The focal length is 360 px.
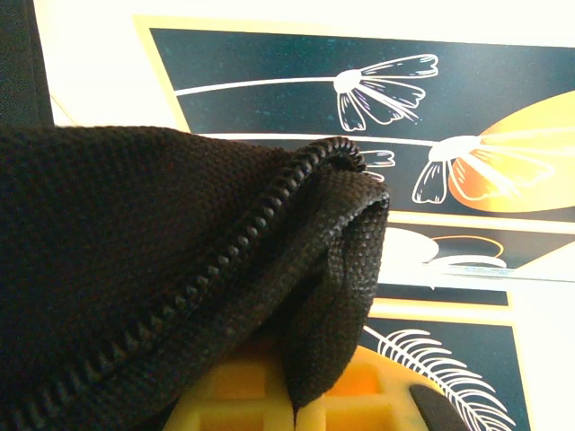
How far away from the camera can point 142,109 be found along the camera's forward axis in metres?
0.367

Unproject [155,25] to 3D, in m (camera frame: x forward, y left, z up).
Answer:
(0.279, 0.103, 0.152)

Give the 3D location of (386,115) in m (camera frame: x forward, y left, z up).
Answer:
(0.356, -0.101, 0.103)

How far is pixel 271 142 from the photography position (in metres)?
0.413

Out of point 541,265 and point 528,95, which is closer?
point 528,95

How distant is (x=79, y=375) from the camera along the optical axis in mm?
53

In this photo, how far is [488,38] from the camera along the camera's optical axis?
0.879 feet

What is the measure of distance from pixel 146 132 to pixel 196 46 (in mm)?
273

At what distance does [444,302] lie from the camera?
0.787 m

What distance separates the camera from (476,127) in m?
0.361

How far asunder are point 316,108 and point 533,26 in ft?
0.594

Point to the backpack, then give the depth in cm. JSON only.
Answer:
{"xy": [135, 251], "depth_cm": 5.8}

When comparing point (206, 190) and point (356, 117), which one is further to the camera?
point (356, 117)

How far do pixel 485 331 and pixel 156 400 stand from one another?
863mm

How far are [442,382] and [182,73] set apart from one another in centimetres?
74.5

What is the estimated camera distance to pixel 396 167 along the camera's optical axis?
0.442m

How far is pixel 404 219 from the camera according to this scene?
581mm

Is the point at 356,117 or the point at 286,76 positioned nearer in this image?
the point at 286,76
